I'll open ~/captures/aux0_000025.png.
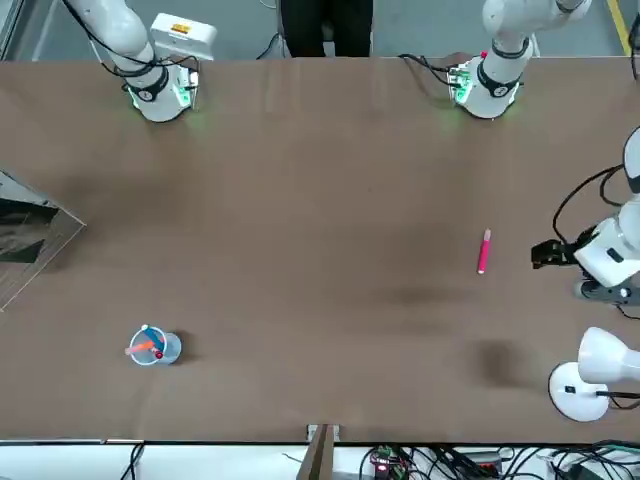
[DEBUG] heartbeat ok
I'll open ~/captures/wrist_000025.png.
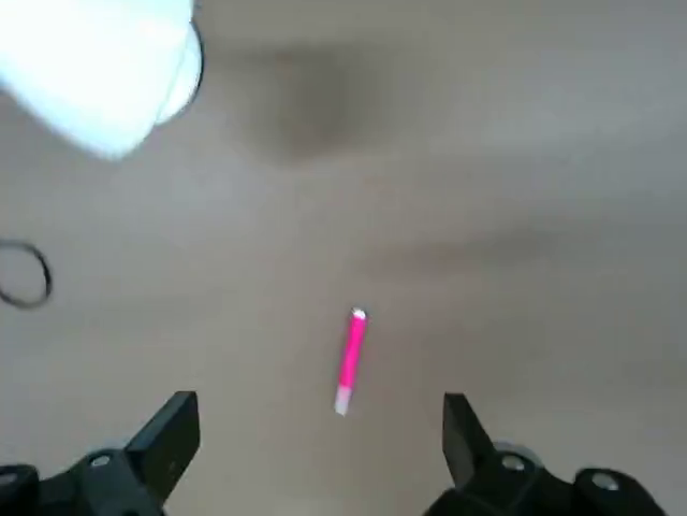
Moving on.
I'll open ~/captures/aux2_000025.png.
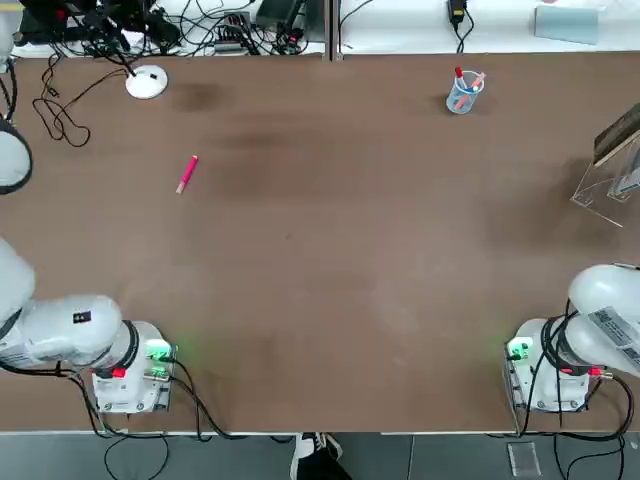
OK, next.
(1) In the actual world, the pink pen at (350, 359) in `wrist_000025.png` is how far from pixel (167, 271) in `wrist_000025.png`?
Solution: Around 9.4 inches.
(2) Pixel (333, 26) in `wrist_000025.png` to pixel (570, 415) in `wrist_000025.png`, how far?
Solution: My estimate is 21.3 inches.
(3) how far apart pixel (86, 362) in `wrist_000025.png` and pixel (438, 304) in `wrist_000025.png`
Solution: Somewhere around 17.2 inches.
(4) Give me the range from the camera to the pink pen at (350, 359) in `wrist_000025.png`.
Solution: Close to 19.6 inches.
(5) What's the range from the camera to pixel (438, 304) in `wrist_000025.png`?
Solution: Its depth is about 19.5 inches.
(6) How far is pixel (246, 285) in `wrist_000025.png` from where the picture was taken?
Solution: It's 19.3 inches away.
